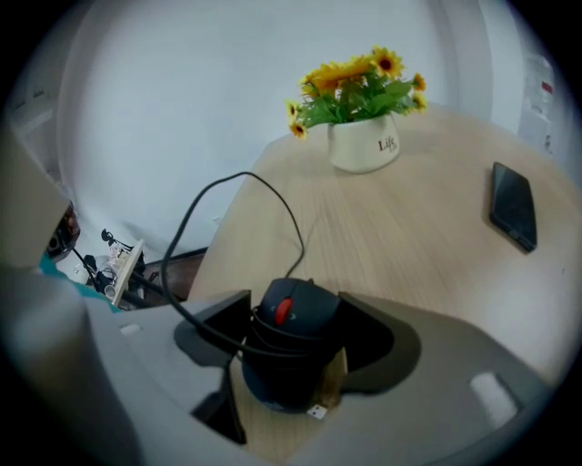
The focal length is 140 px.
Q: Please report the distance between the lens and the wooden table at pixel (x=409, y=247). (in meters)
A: That's 0.103 meters.
